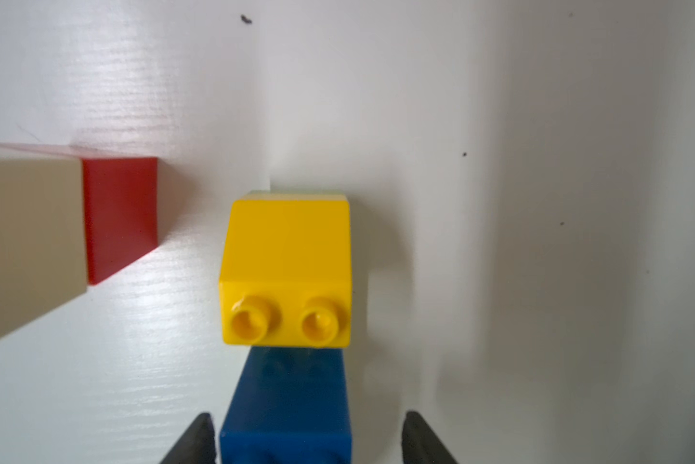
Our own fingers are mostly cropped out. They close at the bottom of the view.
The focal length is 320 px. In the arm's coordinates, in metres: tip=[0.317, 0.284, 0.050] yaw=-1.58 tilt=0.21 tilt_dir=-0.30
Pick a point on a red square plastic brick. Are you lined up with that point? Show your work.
Red square plastic brick: pixel (120, 182)
Going straight down, the gripper lands at: (318, 440)
Gap right in the picture ≈ -0.056 m
Gap up in the picture ≈ 0.067 m
Picture right, in the arm's axes = (cos(yaw), sin(yaw)) = (cos(-1.58), sin(-1.58)) = (-0.009, -1.000)
Picture up, in the arm's axes = (-sin(yaw), cos(yaw)) = (1.000, -0.009)
Move = gap right × picture right + gap up × picture up = -0.056 × (-0.009, -1.000) + 0.067 × (1.000, -0.009) = (0.068, 0.055) m
Goal = tip + move = (0.317, 0.284) + (0.068, 0.055) = (0.385, 0.339) m
Length of the move = √(0.068² + 0.055²) = 0.087 m
Lined up (within 0.02 m)? 0.087 ≥ 0.02, so no
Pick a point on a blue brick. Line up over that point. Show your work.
Blue brick: pixel (286, 439)
Going straight down, the gripper lands at: (318, 440)
Gap right in the picture ≈ -0.009 m
Gap up in the picture ≈ 0.018 m
Picture right, in the arm's axes = (cos(yaw), sin(yaw)) = (cos(-1.58), sin(-1.58)) = (-0.009, -1.000)
Picture up, in the arm's axes = (-sin(yaw), cos(yaw)) = (1.000, -0.009)
Move = gap right × picture right + gap up × picture up = -0.009 × (-0.009, -1.000) + 0.018 × (1.000, -0.009) = (0.018, 0.009) m
Goal = tip + move = (0.317, 0.284) + (0.018, 0.009) = (0.335, 0.293) m
Length of the move = √(0.018² + 0.009²) = 0.02012 m
Lined up already (within 0.02 m)? 0.02012 ≥ 0.02, so no
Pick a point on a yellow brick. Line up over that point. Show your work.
Yellow brick: pixel (286, 270)
Going straight down, the gripper lands at: (318, 440)
Gap right in the picture ≈ -0.009 m
Gap up in the picture ≈ 0.050 m
Picture right, in the arm's axes = (cos(yaw), sin(yaw)) = (cos(-1.58), sin(-1.58)) = (-0.009, -1.000)
Picture up, in the arm's axes = (-sin(yaw), cos(yaw)) = (1.000, -0.009)
Move = gap right × picture right + gap up × picture up = -0.009 × (-0.009, -1.000) + 0.050 × (1.000, -0.009) = (0.050, 0.009) m
Goal = tip + move = (0.317, 0.284) + (0.050, 0.009) = (0.367, 0.293) m
Length of the move = √(0.050² + 0.009²) = 0.051 m
Lined up already (within 0.02 m)? 0.051 ≥ 0.02, so no
